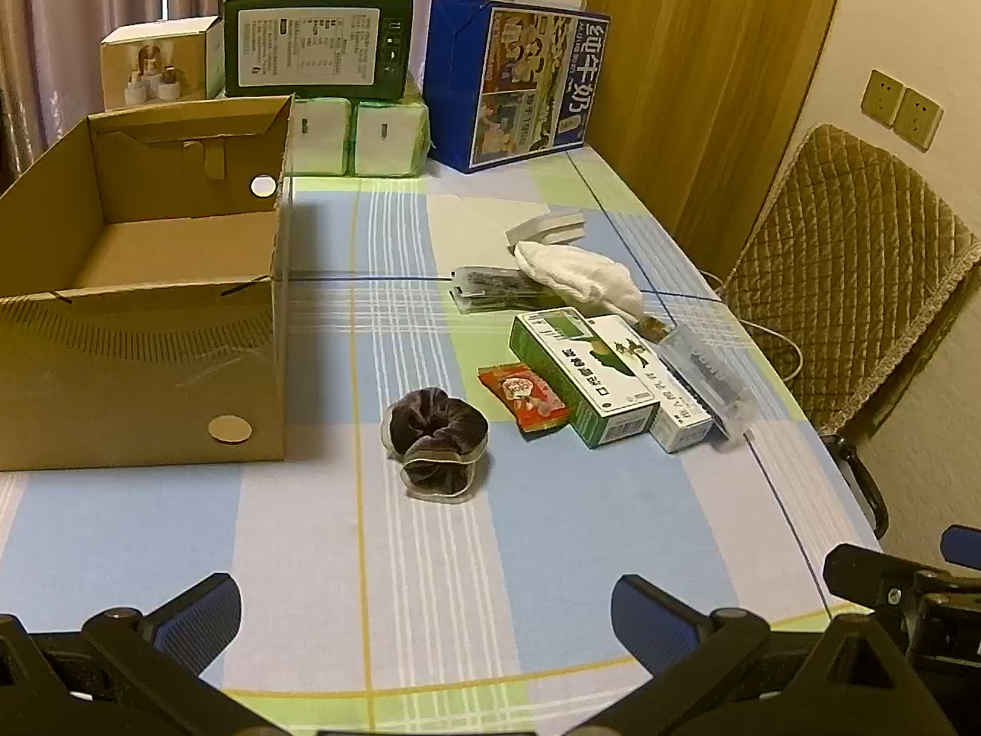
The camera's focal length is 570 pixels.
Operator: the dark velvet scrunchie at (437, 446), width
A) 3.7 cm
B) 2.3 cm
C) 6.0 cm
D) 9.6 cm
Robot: C)
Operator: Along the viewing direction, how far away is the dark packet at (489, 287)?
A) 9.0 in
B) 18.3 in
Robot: B)
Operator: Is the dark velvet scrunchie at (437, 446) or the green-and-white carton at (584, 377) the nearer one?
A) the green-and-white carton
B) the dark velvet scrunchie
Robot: B)
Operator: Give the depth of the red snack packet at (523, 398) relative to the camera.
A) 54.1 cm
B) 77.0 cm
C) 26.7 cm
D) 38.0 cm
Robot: D)
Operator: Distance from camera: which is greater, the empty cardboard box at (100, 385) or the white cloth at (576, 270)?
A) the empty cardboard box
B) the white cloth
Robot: B)
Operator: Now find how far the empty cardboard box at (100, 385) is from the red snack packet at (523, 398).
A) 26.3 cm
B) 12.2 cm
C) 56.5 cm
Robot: A)
